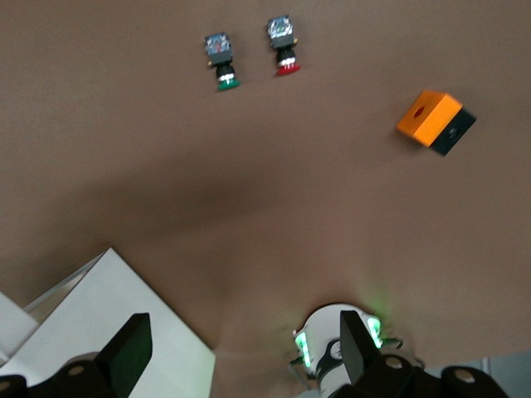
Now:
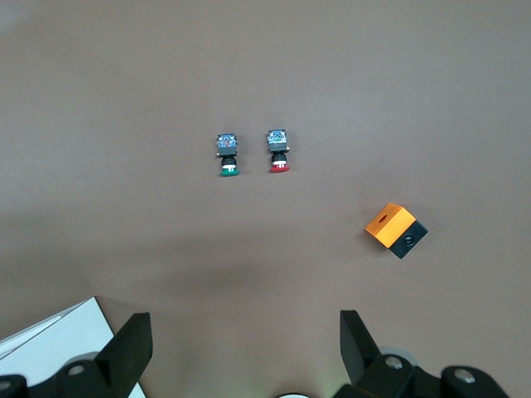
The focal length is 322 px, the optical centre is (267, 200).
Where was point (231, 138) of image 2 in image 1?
[223, 38]
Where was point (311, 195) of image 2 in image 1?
[330, 96]
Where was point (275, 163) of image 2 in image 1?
[283, 63]
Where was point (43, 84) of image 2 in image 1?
out of view
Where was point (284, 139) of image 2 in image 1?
[289, 29]
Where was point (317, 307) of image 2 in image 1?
[348, 219]
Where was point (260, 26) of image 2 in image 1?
out of view
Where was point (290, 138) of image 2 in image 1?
[297, 25]
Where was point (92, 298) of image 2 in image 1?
[109, 249]
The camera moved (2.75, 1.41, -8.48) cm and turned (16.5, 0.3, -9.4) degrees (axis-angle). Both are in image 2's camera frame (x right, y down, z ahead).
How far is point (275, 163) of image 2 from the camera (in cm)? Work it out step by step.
Match in image 1: (283, 63)
Lens distortion: small
With the camera's turn undone = (283, 63) rotated by (-16.5, -0.3, 9.4) degrees = (293, 167)
Parallax in x = 293 - 275 = 18 px
Pixels from centre = 293 - 267 = 26 px
Depth = (focal length * move right - pixels from centre * move ahead) / parallax = (322 * 2.75 - 26 * (-8.48)) / 18 = (885.5 - (-220.48)) / 18 = 1105.98 / 18 = 61.4 cm
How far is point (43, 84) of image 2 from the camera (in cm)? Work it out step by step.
Match in image 1: out of view, so can't triangulate
Estimated depth ≈ 64.6 cm
